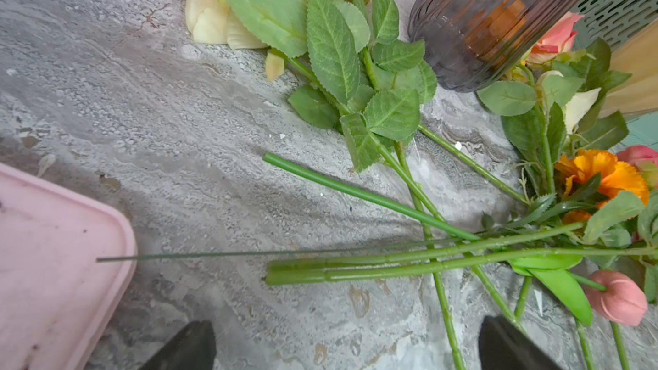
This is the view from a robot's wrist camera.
Q1. If you faced the camera, which of your ears, right or left, would be nearer to the orange bloom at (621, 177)?
A1. left

Q2. With columns numbered from the left edge, is the column shift that would bring the orange bloom to the centre positive or negative?
A2. negative

